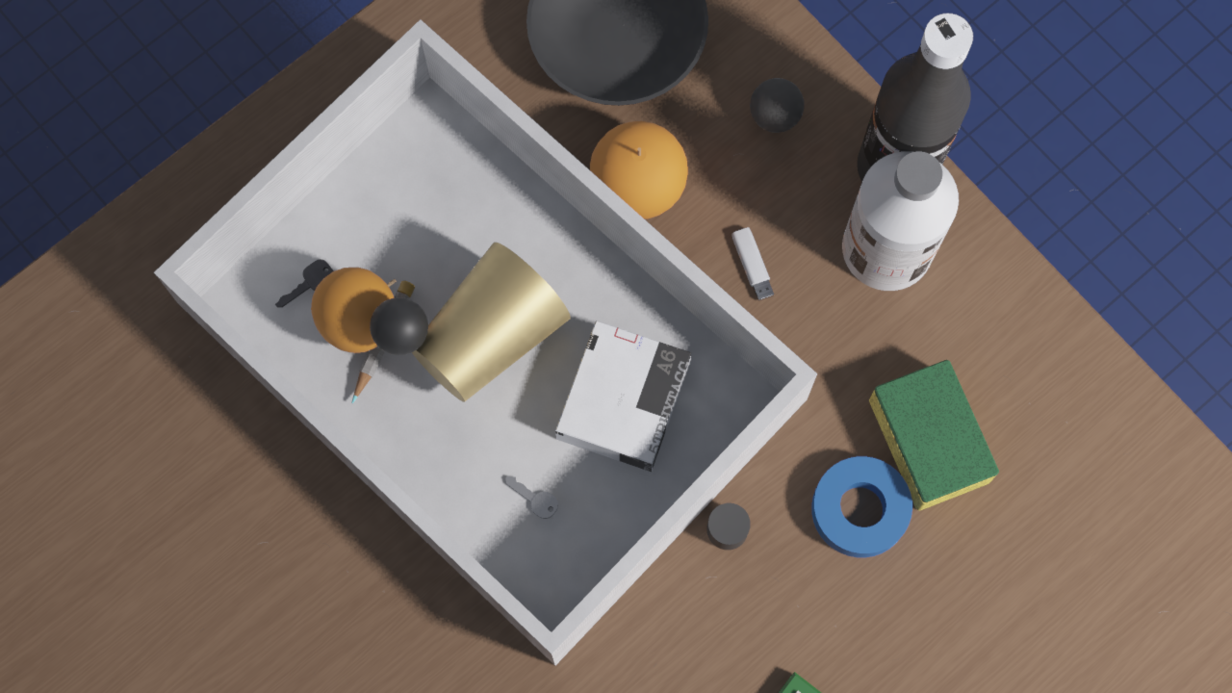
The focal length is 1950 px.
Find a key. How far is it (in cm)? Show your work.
Position in the image: (310, 281)
Edges: (286, 304), (326, 262)
Size in the image = √((326 - 286)² + (304 - 262)²) = 58 px
Physical size ≈ 4.2 cm
Distance = focal length · physical size / size in the image = 1950 · 4.2 / 58 = 141.2 cm
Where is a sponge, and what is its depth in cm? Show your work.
Position in the image: (933, 434)
Edges: (907, 375), (959, 494)
Size in the image = √((959 - 907)² + (494 - 375)²) = 130 px
Physical size ≈ 9.0 cm
Distance = focal length · physical size / size in the image = 1950 · 9.0 / 130 = 135.0 cm
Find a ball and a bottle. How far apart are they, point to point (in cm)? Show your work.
Ball: at (398, 326), depth ≈ 131.3 cm
Bottle: at (921, 96), depth ≈ 127.0 cm
Offset across the image ≈ 37.7 cm
Depth offset = 131.3 - 127.0 = 4.3 cm
Total distance = √(offset across the image² + depth offset²) = √(37.7² + 4.3²) = 37.9 cm
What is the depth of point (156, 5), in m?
2.27
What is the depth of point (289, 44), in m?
2.26
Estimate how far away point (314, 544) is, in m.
1.37
